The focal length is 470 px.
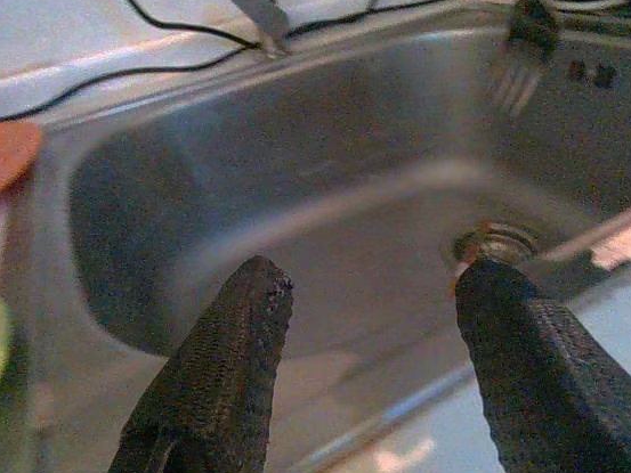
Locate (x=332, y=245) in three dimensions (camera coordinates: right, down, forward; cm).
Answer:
(1.9, 1.1, 50.4)

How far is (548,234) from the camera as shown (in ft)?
1.545

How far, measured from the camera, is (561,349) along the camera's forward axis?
66mm

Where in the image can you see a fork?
(520, 65)

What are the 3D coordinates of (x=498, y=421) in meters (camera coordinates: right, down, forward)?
(0.032, 0.033, 0.079)

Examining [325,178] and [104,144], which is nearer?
[104,144]

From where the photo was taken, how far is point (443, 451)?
119 mm

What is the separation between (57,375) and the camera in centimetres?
16.9

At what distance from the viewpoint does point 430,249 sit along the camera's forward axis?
48.7 cm

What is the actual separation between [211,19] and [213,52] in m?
0.040

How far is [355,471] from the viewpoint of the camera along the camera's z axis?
0.390ft

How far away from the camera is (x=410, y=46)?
50.0 cm

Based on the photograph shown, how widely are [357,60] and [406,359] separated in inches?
16.35

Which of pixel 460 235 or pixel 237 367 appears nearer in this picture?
pixel 237 367

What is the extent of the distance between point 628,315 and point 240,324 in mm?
133

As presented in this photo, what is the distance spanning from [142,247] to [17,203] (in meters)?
0.123

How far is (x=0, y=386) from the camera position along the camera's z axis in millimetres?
168

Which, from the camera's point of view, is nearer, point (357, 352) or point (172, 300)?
point (357, 352)
